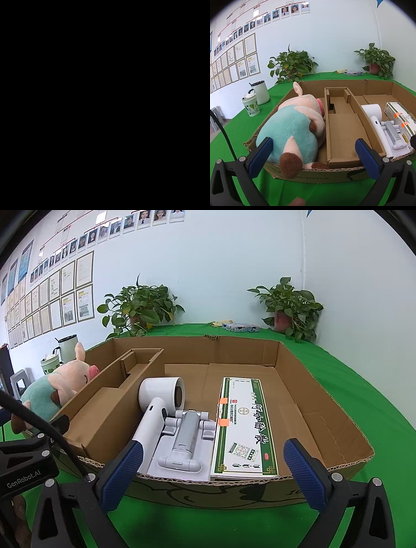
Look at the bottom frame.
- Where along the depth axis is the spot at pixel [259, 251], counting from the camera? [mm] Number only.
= 875
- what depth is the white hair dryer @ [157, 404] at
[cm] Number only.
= 20.5
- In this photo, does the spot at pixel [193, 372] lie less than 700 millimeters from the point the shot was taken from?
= yes
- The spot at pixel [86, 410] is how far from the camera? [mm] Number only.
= 174
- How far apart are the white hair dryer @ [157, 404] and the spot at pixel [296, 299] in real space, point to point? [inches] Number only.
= 37.3
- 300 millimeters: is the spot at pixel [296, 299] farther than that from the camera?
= yes
